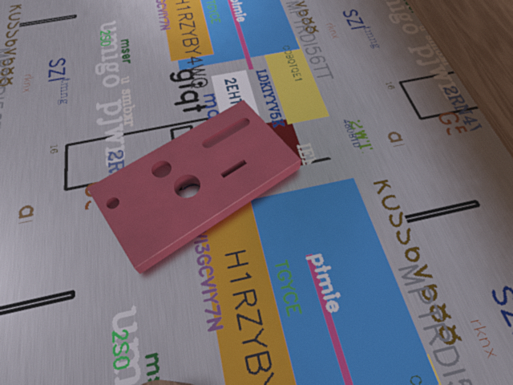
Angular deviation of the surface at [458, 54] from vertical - 0°
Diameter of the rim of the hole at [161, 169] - 0.7 in
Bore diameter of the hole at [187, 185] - 0.9 in
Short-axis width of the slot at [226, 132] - 0.4 in
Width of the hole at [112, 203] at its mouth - 0.4 in
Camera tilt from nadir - 29°
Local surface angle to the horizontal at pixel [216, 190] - 0°
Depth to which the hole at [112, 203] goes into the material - 0.3 in
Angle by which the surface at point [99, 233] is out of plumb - 90°
